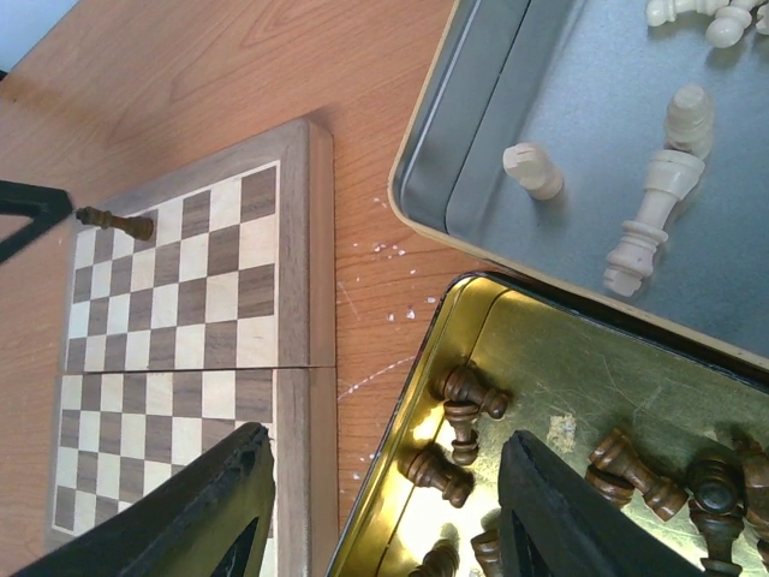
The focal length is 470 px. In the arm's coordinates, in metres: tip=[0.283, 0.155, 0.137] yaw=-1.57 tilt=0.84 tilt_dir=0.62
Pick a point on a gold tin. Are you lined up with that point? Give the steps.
Gold tin: pixel (565, 361)
Where the gripper would land if lowered vertically: (554, 404)
Error right in the image ≈ 0.005 m
Error up in the image ≈ 0.018 m
Image right, in the arm's axes = (cos(yaw), sin(yaw)) = (cos(-1.57), sin(-1.57)) = (0.001, -1.000)
Image up, in the arm's axes = (-sin(yaw), cos(yaw)) = (1.000, 0.001)
Move = error right · image right + error up · image up = 0.005 · (0.001, -1.000) + 0.018 · (1.000, 0.001) = (0.018, -0.005) m
Target = tip + move = (0.283, 0.155) + (0.018, -0.005) = (0.301, 0.150) m
Distance to move = √(0.018² + (-0.005)²) = 0.019 m
Lined up (within 0.02 m)? 0.019 < 0.02, so yes
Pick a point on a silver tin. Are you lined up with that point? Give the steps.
Silver tin: pixel (577, 132)
Where the gripper would land if lowered vertically: (554, 404)
Error right in the image ≈ 0.017 m
Error up in the image ≈ 0.117 m
Image right, in the arm's axes = (cos(yaw), sin(yaw)) = (cos(-1.57), sin(-1.57)) = (0.001, -1.000)
Image up, in the arm's axes = (-sin(yaw), cos(yaw)) = (1.000, 0.001)
Move = error right · image right + error up · image up = 0.017 · (0.001, -1.000) + 0.117 · (1.000, 0.001) = (0.117, -0.017) m
Target = tip + move = (0.283, 0.155) + (0.117, -0.017) = (0.400, 0.138) m
Distance to move = √(0.117² + (-0.017)²) = 0.118 m
Lined up (within 0.02 m)? 0.118 ≥ 0.02, so no
